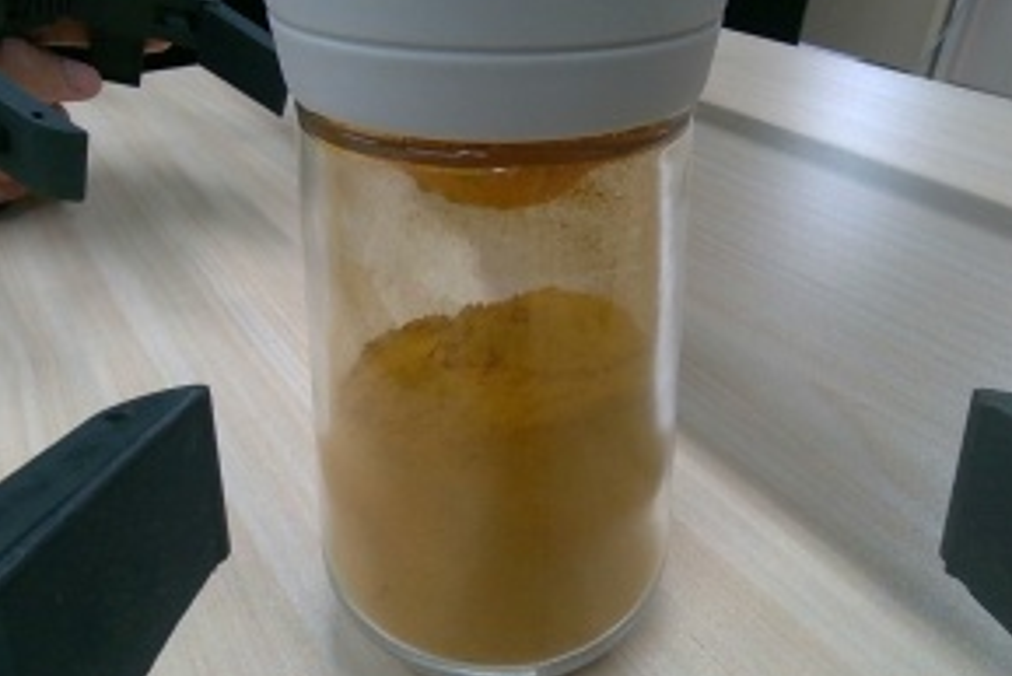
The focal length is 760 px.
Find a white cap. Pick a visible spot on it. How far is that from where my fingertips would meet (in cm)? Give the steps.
Where the fingertips would meet: at (573, 401), depth ≈ 11.2 cm
White cap: at (498, 5), depth ≈ 9.1 cm
Ahead = object depth - fingertip depth = 9.1 - 11.2 = -2.1 cm
Right of the fingertips ≈ -1.1 cm
Down from the fingertips ≈ -4.9 cm
Distance = √(ahead² + right² + down²) = √((-2.1)² + (-1.1)² + (-4.9)²) = 5.4 cm
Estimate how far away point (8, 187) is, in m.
0.319
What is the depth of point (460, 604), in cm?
14.1
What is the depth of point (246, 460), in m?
0.209
